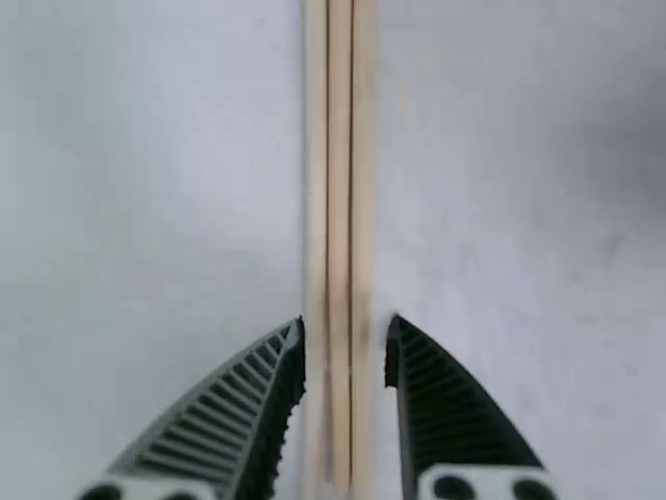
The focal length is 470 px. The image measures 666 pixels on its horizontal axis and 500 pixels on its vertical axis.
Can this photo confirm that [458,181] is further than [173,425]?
Yes

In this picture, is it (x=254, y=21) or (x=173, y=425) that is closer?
(x=173, y=425)

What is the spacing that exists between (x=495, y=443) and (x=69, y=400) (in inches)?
6.56

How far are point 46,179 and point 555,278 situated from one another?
0.541ft

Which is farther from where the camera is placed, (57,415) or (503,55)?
(57,415)

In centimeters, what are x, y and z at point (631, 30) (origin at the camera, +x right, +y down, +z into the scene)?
(7.1, -5.3, 11.2)

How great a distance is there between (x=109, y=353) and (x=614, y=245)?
16.8 centimetres

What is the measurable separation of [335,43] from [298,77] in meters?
0.01

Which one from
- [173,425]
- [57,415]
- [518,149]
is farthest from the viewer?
[57,415]

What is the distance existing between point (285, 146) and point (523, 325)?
87 millimetres

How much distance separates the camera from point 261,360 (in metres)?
0.11

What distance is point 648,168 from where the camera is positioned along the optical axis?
0.12 meters

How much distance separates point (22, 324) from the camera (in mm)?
179

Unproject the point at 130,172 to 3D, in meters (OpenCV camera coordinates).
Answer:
(-0.066, -0.026, 0.152)

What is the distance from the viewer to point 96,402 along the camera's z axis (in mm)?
181

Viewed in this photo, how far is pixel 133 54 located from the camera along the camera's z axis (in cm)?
14.1

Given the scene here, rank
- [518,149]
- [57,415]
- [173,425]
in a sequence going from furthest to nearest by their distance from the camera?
[57,415] → [518,149] → [173,425]

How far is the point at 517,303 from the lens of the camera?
0.448ft

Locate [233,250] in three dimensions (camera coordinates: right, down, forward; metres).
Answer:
(-0.032, -0.001, 0.151)

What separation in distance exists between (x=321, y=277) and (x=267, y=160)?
0.04 meters

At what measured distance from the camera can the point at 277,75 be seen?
0.14m

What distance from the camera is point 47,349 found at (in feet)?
0.59

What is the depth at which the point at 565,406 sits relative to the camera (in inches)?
5.51
